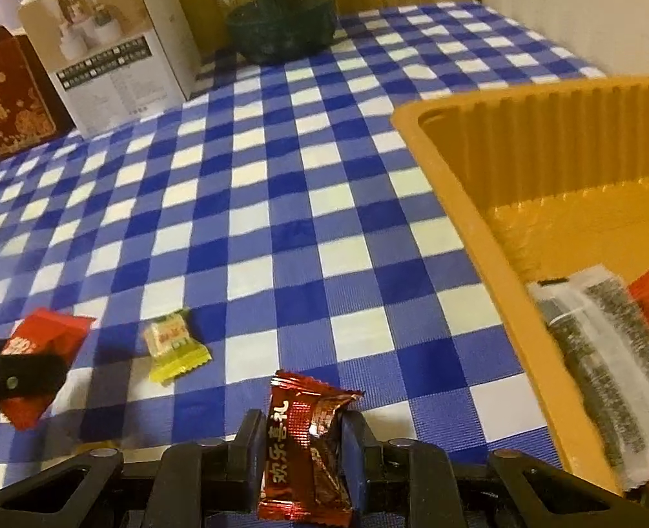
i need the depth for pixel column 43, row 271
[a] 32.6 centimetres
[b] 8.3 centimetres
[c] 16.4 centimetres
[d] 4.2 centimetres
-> a
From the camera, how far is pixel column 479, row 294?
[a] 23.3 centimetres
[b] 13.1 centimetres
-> a
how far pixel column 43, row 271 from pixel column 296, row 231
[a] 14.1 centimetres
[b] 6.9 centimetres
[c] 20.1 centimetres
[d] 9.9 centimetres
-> c
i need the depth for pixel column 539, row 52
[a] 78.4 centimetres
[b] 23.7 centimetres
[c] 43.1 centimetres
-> c
